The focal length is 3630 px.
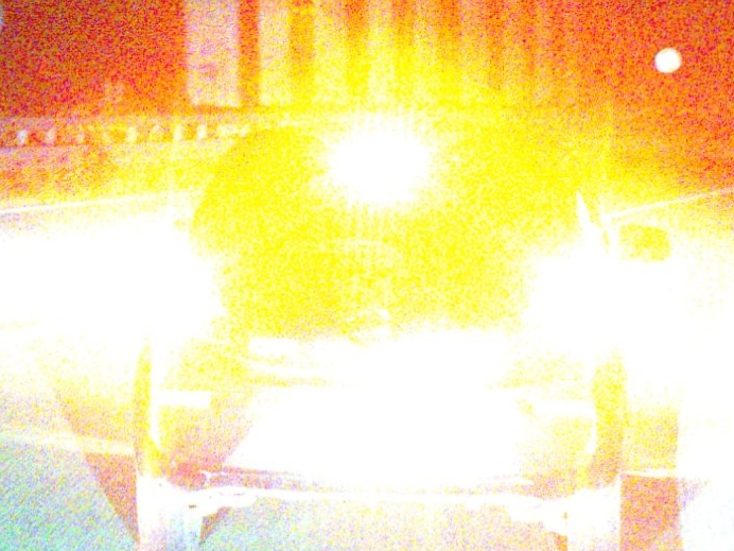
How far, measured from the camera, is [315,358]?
35.4ft

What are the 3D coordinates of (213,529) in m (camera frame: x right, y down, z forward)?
(-0.45, 0.74, 10.74)

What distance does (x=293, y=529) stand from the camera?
10663 mm

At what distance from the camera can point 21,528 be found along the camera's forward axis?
13.5m

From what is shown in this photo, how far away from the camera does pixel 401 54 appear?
78738 millimetres

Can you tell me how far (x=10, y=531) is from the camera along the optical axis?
1352cm

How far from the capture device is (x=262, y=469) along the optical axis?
10.8 m

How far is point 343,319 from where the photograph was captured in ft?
35.7

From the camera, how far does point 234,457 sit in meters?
10.8

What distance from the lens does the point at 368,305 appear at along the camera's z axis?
10.9 m

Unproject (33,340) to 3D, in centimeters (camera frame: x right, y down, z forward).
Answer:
(-215, 42, 2338)
